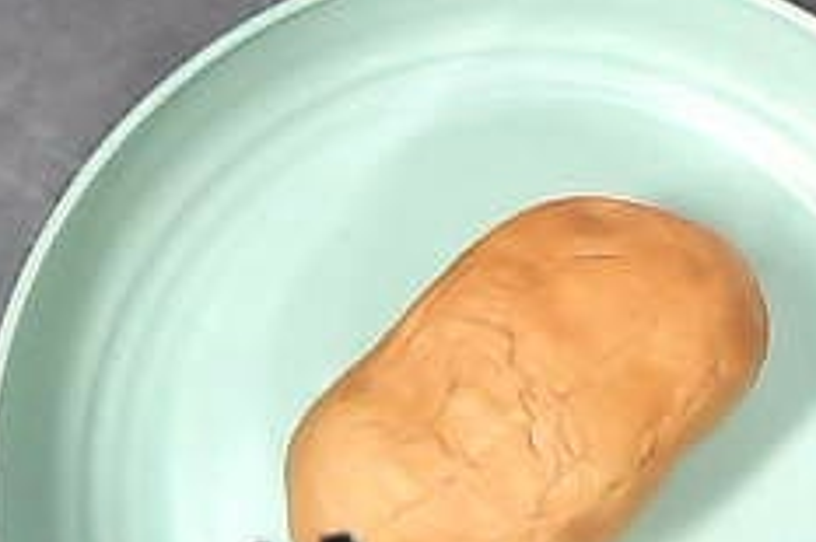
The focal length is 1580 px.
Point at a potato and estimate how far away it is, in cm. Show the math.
Location: (534, 396)
Opposite edges: (415, 301), (633, 519)
Apparent size = √((633 - 415)² + (519 - 301)²) = 308 px
Physical size ≈ 5.0 cm
Depth = focal length × physical size / apparent size = 1580 × 5.0 / 308 = 25.6 cm
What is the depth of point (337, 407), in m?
0.27
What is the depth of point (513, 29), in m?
0.32
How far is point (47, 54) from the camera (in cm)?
36.1
